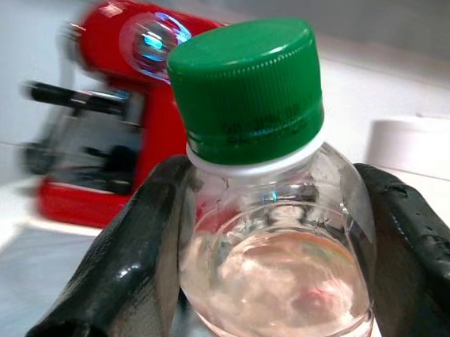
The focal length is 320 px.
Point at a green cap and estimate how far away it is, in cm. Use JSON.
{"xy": [246, 79], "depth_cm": 5.8}
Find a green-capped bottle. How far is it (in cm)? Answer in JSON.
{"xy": [277, 255], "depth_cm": 8.8}
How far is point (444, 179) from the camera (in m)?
0.399
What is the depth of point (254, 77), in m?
0.058
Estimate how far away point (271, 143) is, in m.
0.064
